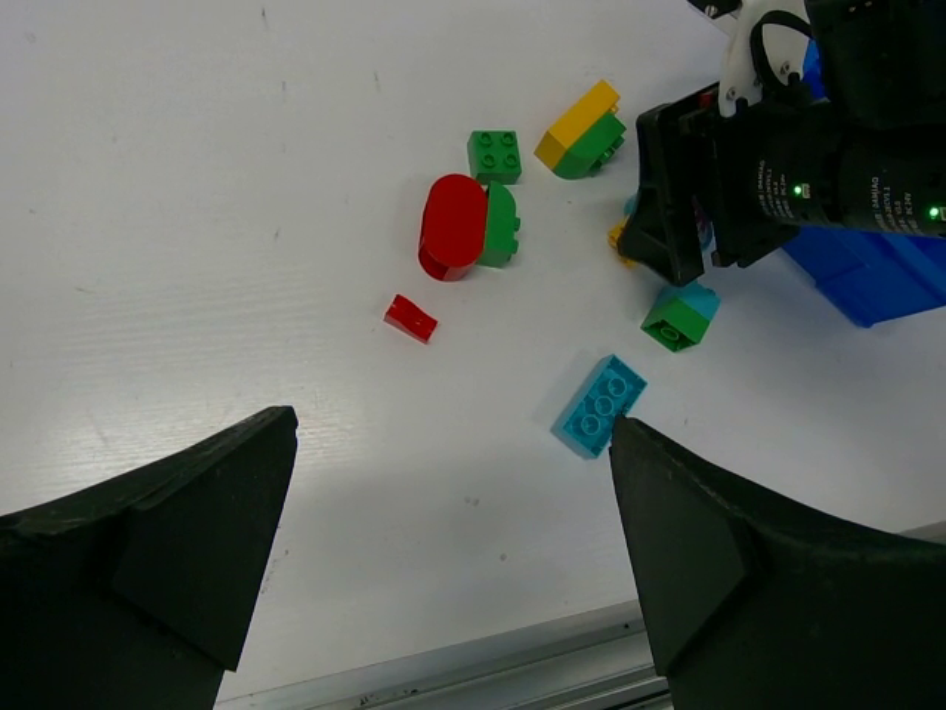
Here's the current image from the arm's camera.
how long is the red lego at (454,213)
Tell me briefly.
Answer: Around 6.7 cm long.
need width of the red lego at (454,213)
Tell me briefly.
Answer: About 4.0 cm.
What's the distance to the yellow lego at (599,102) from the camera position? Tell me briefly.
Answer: 40.8 cm from the camera.
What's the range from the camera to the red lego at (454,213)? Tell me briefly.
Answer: The camera is 36.9 cm from the red lego at (454,213).
